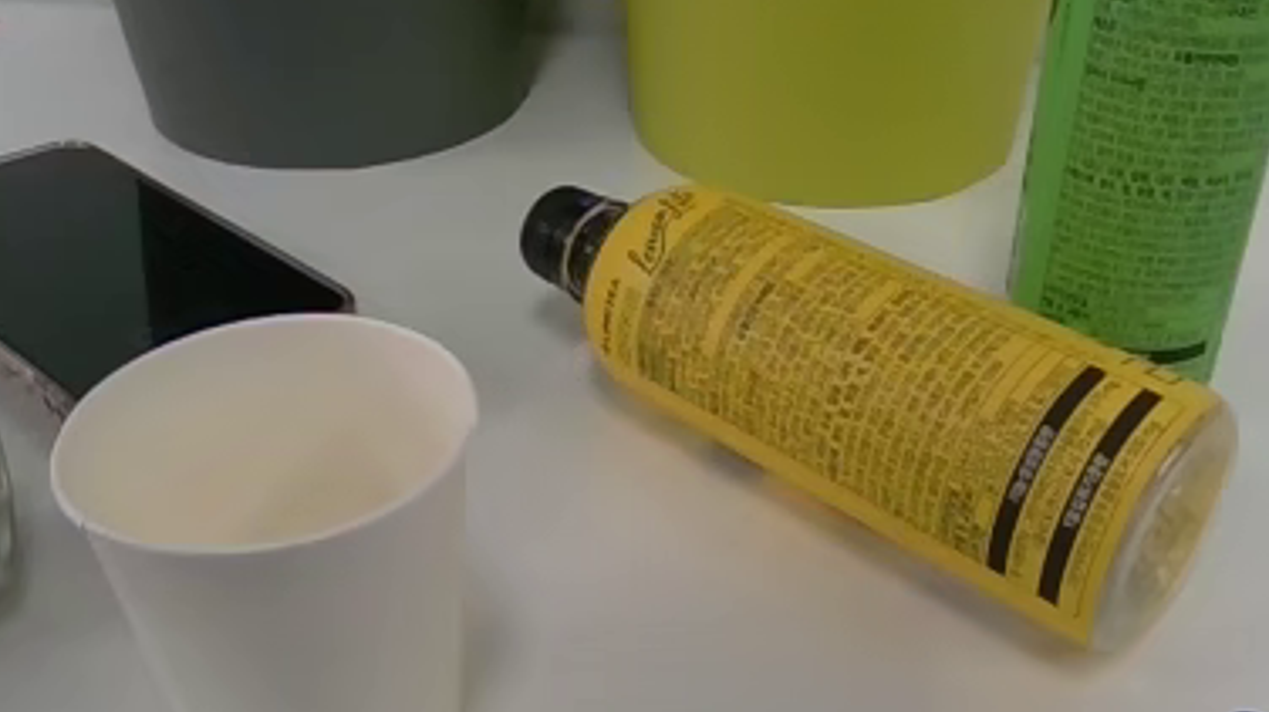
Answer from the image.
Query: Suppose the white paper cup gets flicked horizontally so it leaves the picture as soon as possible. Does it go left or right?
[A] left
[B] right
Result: [A]
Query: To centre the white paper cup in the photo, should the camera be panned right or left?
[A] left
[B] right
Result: [A]
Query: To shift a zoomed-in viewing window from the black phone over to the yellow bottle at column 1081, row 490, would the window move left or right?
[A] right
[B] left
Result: [A]
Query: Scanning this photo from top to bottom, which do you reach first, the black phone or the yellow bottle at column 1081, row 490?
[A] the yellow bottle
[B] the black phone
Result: [B]
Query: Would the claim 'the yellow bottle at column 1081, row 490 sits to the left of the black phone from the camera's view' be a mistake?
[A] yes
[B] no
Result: [A]
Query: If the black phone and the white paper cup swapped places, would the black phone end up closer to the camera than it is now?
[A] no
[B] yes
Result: [B]
